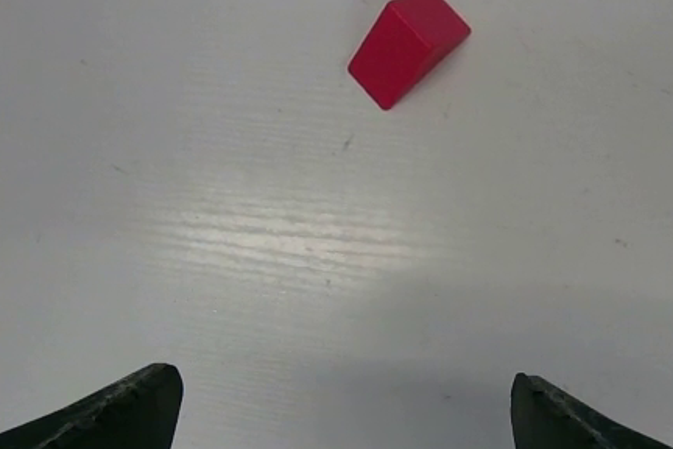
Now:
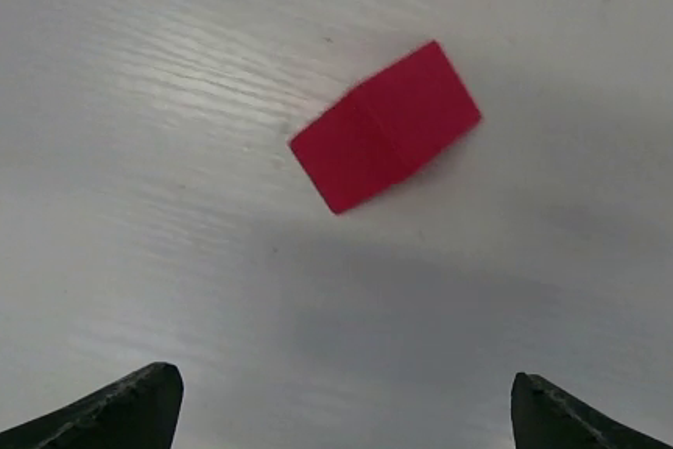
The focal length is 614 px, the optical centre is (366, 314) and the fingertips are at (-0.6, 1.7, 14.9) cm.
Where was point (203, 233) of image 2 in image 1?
[296, 139]
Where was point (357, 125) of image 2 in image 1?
[395, 26]
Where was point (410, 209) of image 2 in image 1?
[434, 100]
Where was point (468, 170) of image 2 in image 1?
[468, 67]
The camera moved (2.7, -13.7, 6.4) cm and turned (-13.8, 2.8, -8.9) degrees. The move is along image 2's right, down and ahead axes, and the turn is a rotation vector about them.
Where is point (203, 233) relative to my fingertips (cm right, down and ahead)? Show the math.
Same point in image 1: (296, 139)
Lens distortion: small
Without the rotation = (296, 139) rotated by (13.8, -2.8, 8.9) degrees = (300, -50)
Parallax in y = -50 - 233 = -283 px
Pixels from centre = -50 - 314 = -364 px
Depth = (focal length * move down - pixels from centre * move ahead) / parallax = (614 * (-13.7) - (-364) * 6.4) / (-283) = (-8411.8 - (-2329.6)) / (-283) = -6082.2 / (-283) = 21.5 cm
Right of the camera = (x - centre x) * depth / focal length = (203 - 366) * 21.5 / 614 = -5.7 cm
Down from the camera = (y - centre y) * depth / focal length = (233 - 314) * 21.5 / 614 = -2.8 cm
Offset = (right, down, depth) - fingertips = (-5.7, -2.8, 21.5) - (-0.6, 1.7, 14.9) = (-5.1, -4.5, 6.6) cm
Between the fingers? no
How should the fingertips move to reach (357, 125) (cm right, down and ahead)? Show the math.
Same point in image 1: (395, 26)
Lens distortion: small
Without the rotation = (395, 26) rotated by (13.8, -2.8, 8.9) degrees = (431, -172)
Parallax in y = -172 - 125 = -297 px
Pixels from centre = -172 - 314 = -486 px
Depth = (focal length * move down - pixels from centre * move ahead) / parallax = (614 * (-13.7) - (-486) * 6.4) / (-297) = (-8411.8 - (-3110.4)) / (-297) = -5301.4 / (-297) = 17.8 cm
Right of the camera = (x - centre x) * depth / focal length = (357 - 366) * 17.8 / 614 = -0.3 cm
Down from the camera = (y - centre y) * depth / focal length = (125 - 314) * 17.8 / 614 = -5.5 cm
Offset = (right, down, depth) - fingertips = (-0.3, -5.5, 17.8) - (-0.6, 1.7, 14.9) = (0.3, -7.2, 2.9) cm
Between the fingers? no
